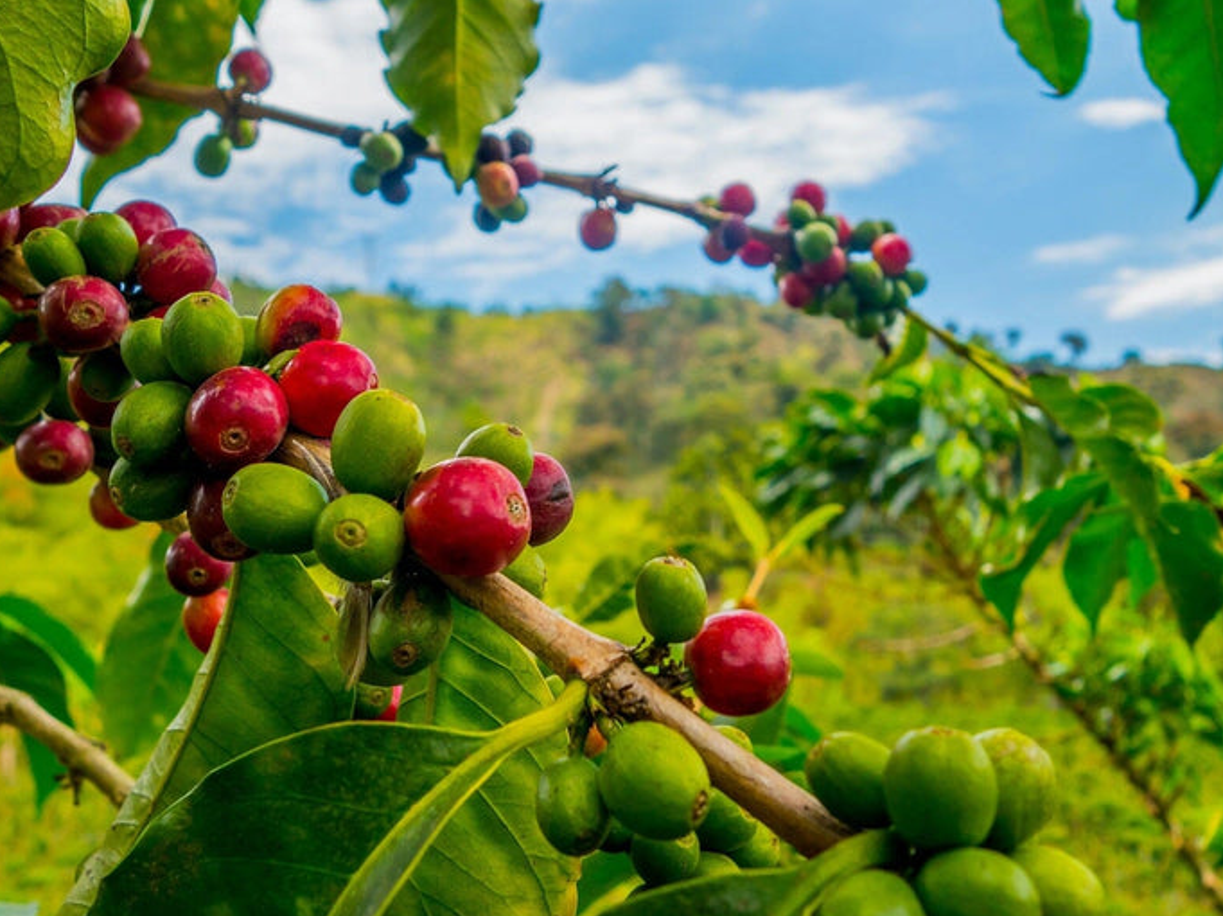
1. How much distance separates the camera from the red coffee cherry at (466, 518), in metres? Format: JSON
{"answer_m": 0.166}
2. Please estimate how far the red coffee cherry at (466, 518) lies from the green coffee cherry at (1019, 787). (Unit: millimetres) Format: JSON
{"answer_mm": 76}
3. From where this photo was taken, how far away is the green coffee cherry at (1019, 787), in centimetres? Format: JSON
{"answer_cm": 15.3}
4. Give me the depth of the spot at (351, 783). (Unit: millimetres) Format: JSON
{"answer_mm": 166}
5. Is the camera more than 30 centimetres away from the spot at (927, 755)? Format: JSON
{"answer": false}
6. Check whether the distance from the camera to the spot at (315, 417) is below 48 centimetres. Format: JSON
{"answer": true}
